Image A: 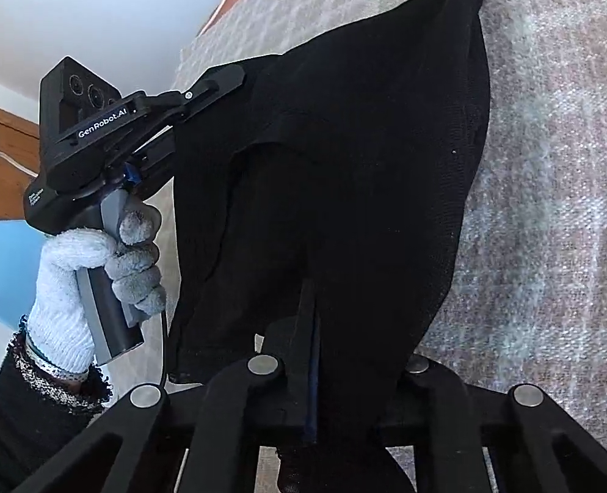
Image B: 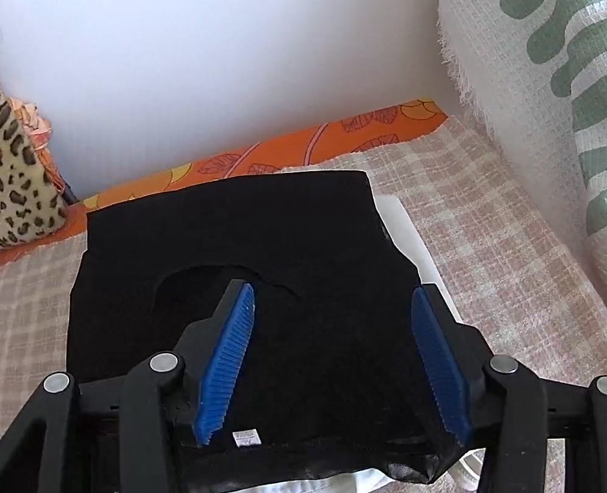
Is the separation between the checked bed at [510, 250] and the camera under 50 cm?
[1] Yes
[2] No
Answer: 1
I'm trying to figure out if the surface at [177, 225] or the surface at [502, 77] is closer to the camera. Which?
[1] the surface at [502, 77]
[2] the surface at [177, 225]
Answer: 2
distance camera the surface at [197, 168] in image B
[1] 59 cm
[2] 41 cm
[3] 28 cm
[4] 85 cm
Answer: 2
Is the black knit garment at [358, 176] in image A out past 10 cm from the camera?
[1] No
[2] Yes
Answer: 2
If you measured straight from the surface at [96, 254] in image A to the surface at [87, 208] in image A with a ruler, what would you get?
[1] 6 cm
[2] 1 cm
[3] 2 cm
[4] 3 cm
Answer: 4
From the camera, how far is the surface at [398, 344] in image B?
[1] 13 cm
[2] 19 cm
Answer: 2
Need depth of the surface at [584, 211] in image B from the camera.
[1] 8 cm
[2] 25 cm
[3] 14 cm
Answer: 2
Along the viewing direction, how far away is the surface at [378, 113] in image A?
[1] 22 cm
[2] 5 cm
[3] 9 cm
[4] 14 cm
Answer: 4
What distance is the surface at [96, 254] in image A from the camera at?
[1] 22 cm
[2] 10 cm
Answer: 1
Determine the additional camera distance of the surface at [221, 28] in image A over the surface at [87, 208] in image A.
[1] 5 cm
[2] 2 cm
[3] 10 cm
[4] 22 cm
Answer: 4
